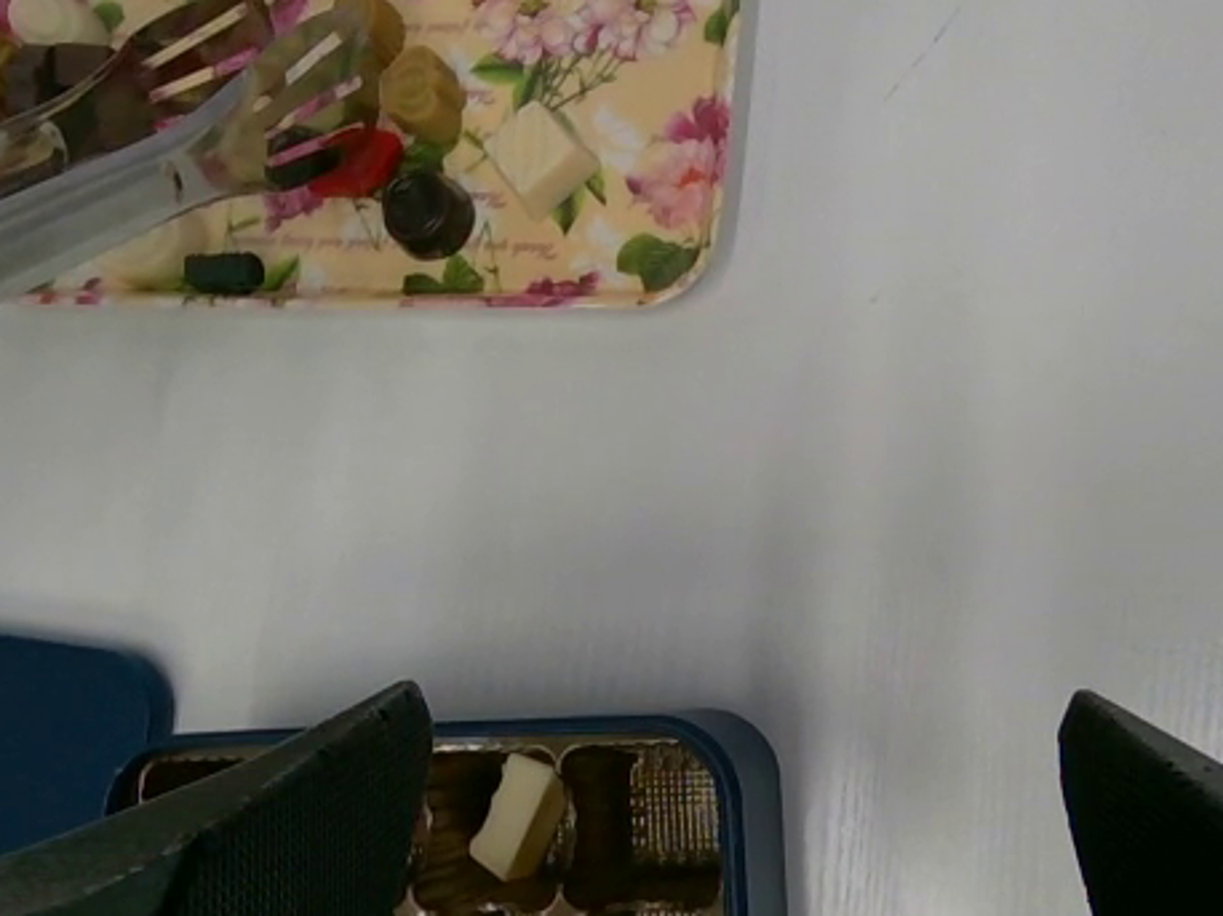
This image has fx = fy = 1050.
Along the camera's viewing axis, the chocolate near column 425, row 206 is 32.9 cm out.
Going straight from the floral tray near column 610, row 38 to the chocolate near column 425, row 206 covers 8.2 cm.
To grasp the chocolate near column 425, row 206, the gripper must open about 2.7 cm.
